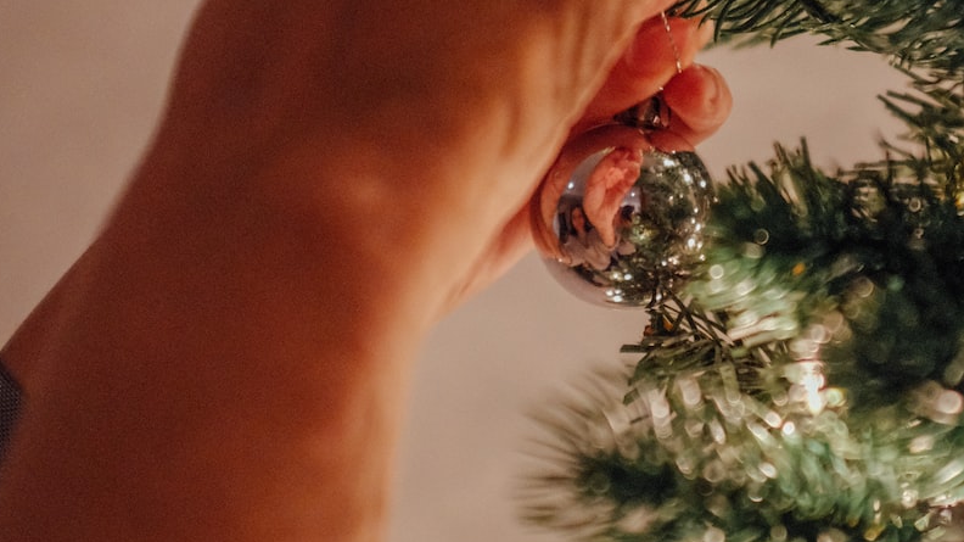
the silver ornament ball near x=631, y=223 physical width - 3.0 centimetres
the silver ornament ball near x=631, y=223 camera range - 28.4 centimetres
